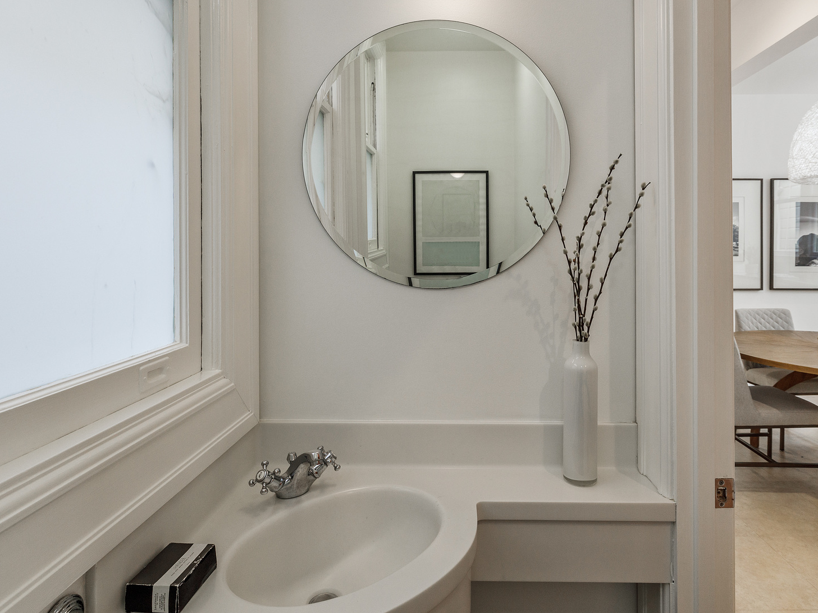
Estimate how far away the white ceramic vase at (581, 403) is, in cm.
109.2
